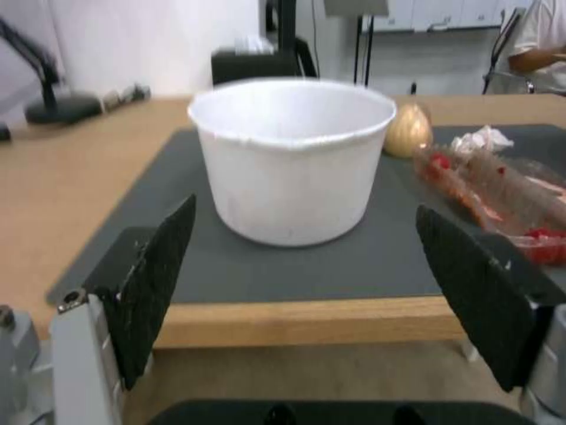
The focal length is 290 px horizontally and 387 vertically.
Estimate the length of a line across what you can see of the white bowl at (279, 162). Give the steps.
True span ≈ 17.9 cm
Opposite edges: (204, 162), (378, 162)
Apparent span = 378 - 204 = 174 px
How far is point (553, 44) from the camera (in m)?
1.608
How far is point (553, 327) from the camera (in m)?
0.068
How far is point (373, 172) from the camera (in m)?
0.307
